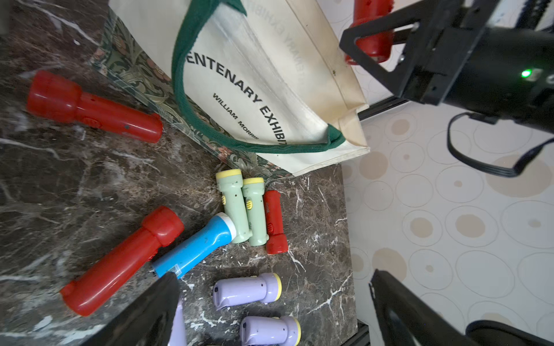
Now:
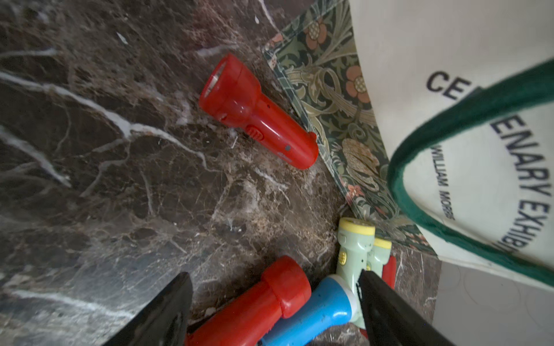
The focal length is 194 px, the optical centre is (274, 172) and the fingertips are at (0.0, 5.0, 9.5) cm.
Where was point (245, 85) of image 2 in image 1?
[59, 88]
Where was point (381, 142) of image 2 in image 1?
[195, 103]
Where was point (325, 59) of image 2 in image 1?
[134, 59]
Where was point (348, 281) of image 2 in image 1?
[230, 214]
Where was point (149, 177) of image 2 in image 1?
[0, 174]
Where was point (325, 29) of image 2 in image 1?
[121, 39]
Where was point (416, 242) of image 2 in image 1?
[275, 170]
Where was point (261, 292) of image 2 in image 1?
[138, 234]
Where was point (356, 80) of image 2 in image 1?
[155, 67]
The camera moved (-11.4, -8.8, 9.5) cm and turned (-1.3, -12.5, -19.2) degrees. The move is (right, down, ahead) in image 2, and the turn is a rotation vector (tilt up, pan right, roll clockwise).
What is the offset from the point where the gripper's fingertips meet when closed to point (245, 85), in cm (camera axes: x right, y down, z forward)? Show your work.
Match in image 1: (59, 88)
Lens distortion: small
With the camera's turn undone = (59, 88) rotated by (1.3, 12.5, 19.2) degrees = (165, 47)
Shift in x = 165 − 245 = -80 px
Pixels from centre = 165 − 274 = -109 px
Depth = (focal length × move right − pixels from centre × move ahead) ÷ shift = (194 × (-11.4) − (-109) × 9.5) ÷ (-80) = (-2211.6 − (-1035.5)) ÷ (-80) = -1176.1 ÷ (-80) = 14.7 cm
Right of the camera ≈ -2.2 cm
Down from the camera ≈ -6.2 cm
Offset = (right, down, depth) − fingertips = (-2.2, -6.2, 14.7) − (0.0, 5.0, 9.5) = (-2.2, -11.2, 5.2) cm
Between the fingers? no
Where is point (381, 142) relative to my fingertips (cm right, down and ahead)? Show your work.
Match in image 1: (195, 103)
Lens distortion: small
With the camera's turn undone = (195, 103) rotated by (1.3, 12.5, 19.2) degrees = (266, 87)
Shift in x = 266 − 381 = -115 px
Pixels from centre = 266 − 274 = -8 px
Depth = (focal length × move right − pixels from centre × move ahead) ÷ shift = (194 × (-11.4) − (-8) × 9.5) ÷ (-115) = (-2211.6 − (-76)) ÷ (-115) = -2135.6 ÷ (-115) = 18.6 cm
Right of the camera = (x − centre x) × depth ÷ focal length = (381 − 274) × 18.6 ÷ 194 = 10.3 cm
Down from the camera = (y − centre y) × depth ÷ focal length = (142 − 172) × 18.6 ÷ 194 = -2.9 cm
Offset = (right, down, depth) − fingertips = (10.3, -2.9, 18.6) − (0.0, 5.0, 9.5) = (10.3, -7.9, 9.1) cm
Between the fingers? no
